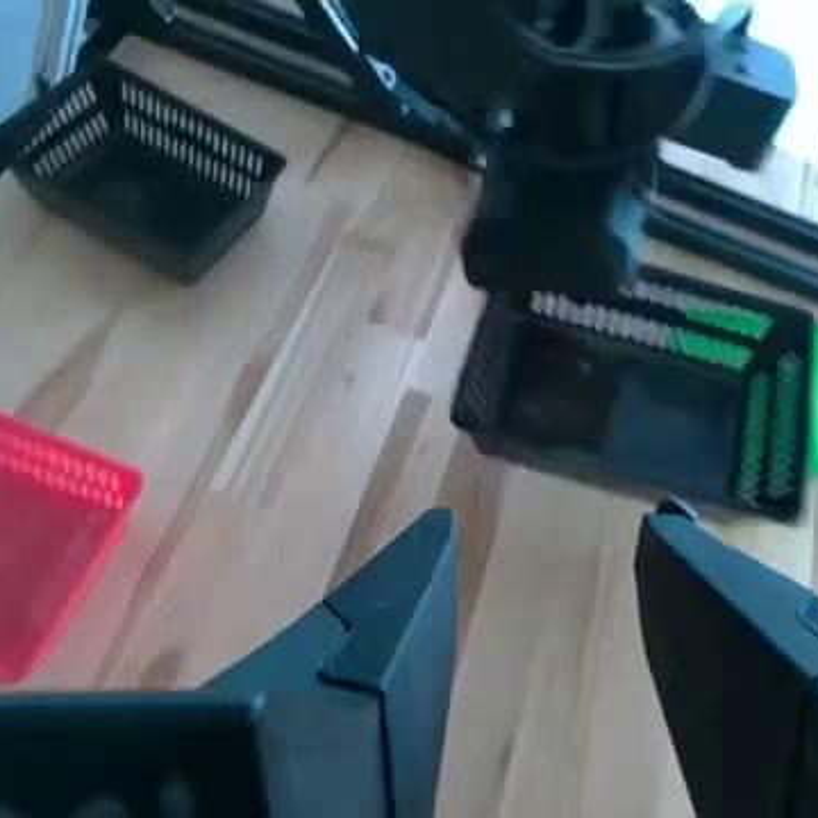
width across the black basket at pixel (157, 178) - 5.9 inches
the black basket at pixel (157, 178) depth - 20.9 inches
